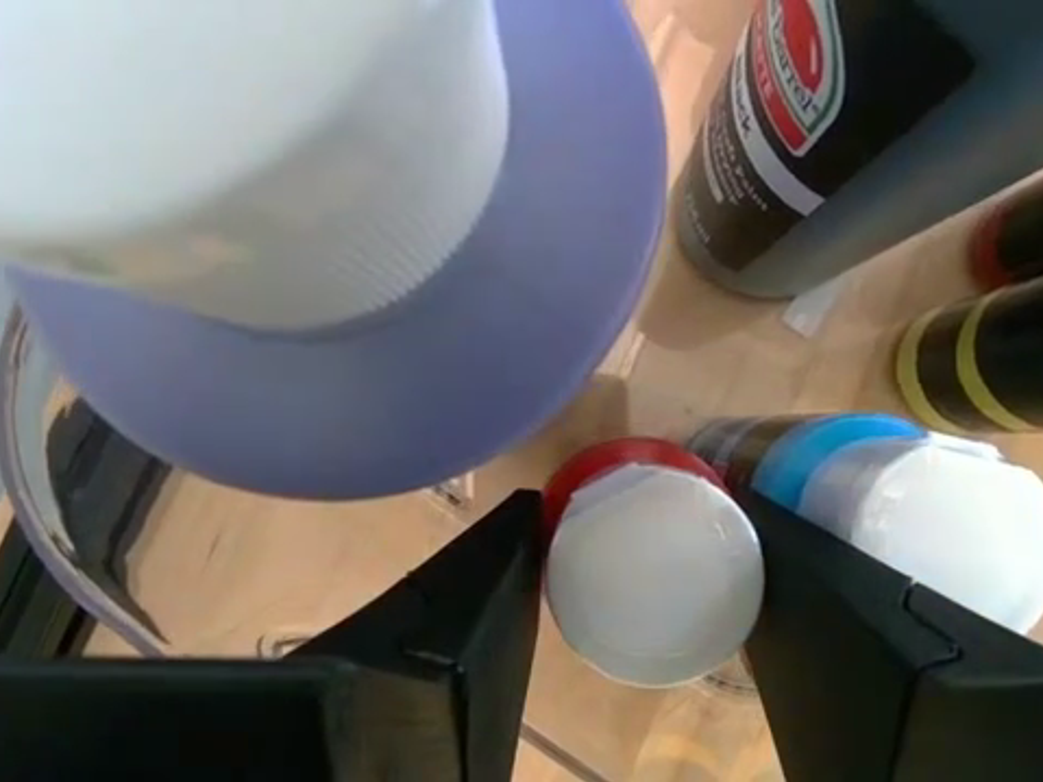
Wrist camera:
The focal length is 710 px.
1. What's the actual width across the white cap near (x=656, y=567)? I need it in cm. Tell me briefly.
The width of the white cap near (x=656, y=567) is 2.6 centimeters.
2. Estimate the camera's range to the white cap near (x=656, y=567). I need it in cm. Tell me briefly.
Relative to the camera, the white cap near (x=656, y=567) sits at a depth of 8.3 centimeters.
